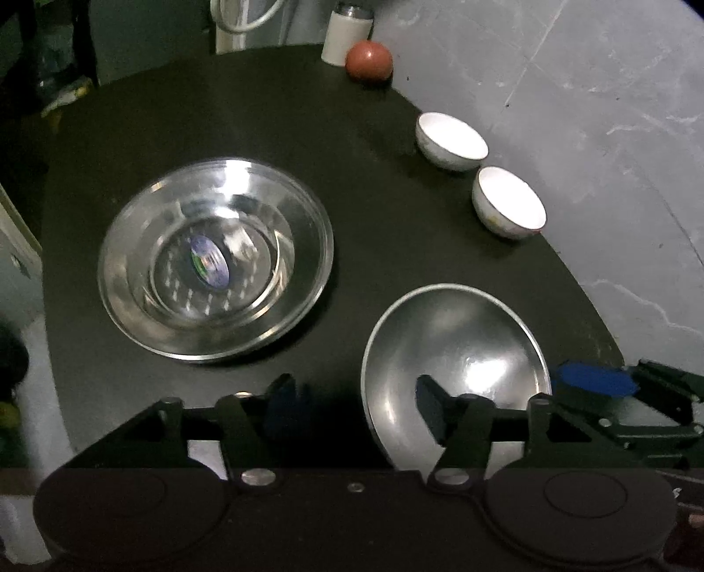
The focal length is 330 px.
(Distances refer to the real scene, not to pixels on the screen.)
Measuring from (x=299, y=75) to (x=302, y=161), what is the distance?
212 millimetres

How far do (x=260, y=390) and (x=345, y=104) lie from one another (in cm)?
36.2

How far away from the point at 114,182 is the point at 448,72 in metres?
0.416

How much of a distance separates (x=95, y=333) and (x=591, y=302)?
0.486 metres

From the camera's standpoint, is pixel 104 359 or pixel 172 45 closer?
pixel 104 359

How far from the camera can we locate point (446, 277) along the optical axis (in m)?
0.276

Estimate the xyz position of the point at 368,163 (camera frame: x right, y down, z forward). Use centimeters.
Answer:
(1.3, -14.3, 32.5)

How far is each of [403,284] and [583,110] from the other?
262 millimetres

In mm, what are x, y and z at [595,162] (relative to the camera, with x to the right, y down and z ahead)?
(243, -140, 246)

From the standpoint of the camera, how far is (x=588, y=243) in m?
0.294

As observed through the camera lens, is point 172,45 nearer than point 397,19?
No

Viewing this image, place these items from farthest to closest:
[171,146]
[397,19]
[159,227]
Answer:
[397,19] > [171,146] > [159,227]

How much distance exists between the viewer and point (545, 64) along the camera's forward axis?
0.762 feet

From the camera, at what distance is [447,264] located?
0.931ft

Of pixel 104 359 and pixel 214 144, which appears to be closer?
pixel 104 359

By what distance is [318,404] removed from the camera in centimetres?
20.7

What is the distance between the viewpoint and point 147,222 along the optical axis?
0.211 m

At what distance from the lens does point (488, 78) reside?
303 millimetres

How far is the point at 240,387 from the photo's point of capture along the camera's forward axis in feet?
0.658

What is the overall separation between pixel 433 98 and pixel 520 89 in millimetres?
139

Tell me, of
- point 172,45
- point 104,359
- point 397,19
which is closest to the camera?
point 104,359

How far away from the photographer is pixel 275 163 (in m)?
0.298

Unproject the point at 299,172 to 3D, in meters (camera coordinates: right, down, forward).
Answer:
(-0.055, -0.123, 0.298)
